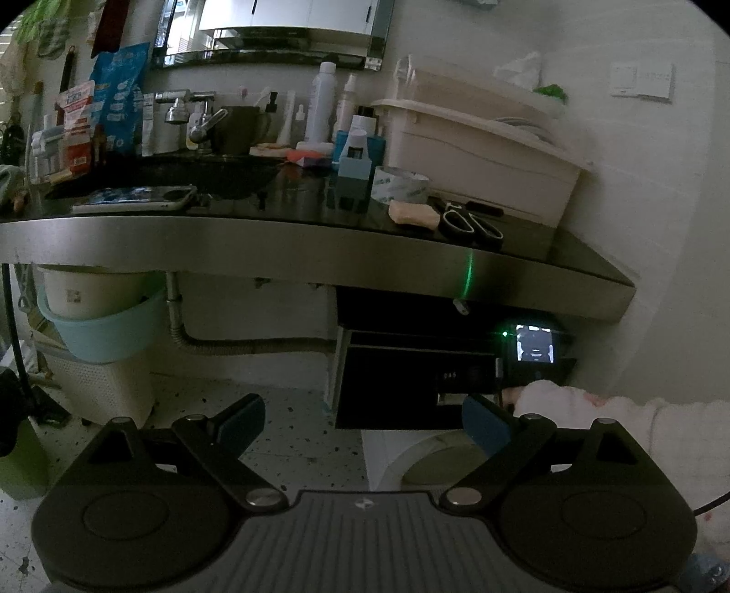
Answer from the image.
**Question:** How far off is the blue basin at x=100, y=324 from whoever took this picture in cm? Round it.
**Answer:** 53cm

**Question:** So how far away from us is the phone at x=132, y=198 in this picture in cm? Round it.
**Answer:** 32cm

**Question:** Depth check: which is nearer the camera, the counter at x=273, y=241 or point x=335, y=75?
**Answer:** the counter at x=273, y=241

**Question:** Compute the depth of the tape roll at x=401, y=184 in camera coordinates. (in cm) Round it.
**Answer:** 43cm

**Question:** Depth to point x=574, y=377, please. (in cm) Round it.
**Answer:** 57cm

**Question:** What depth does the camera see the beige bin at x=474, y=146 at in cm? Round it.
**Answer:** 49cm

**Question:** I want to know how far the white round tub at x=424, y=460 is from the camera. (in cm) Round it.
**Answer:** 69cm

